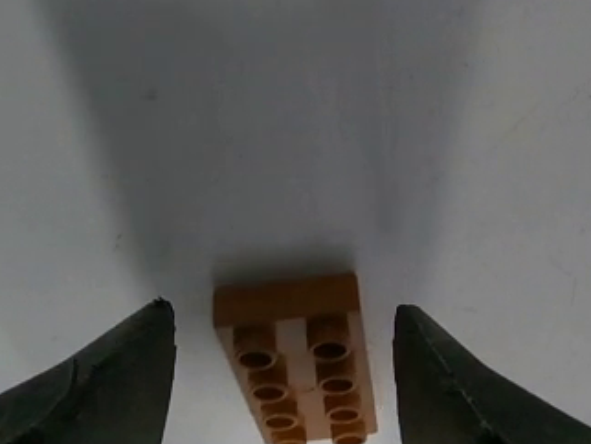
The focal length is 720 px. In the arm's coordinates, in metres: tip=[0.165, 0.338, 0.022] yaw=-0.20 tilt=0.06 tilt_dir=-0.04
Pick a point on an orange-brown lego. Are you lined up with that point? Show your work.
Orange-brown lego: at (294, 334)
Where the gripper would land: (280, 306)
Error right in the picture ≈ 0.004 m
Error up in the picture ≈ -0.007 m
Picture right, in the arm's axes = (cos(yaw), sin(yaw)) = (cos(-0.20), sin(-0.20)) = (0.980, -0.199)
Picture up, in the arm's axes = (-sin(yaw), cos(yaw)) = (0.199, 0.980)
Move = error right · picture right + error up · picture up = 0.004 · (0.980, -0.199) + (-0.007) · (0.199, 0.980) = (0.003, -0.008) m
Target = tip + move = (0.165, 0.338) + (0.003, -0.008) = (0.168, 0.330) m
Distance to move = √(0.003² + (-0.008)²) = 0.009 m
Lined up (within 0.02 m)? 0.009 < 0.02, so yes
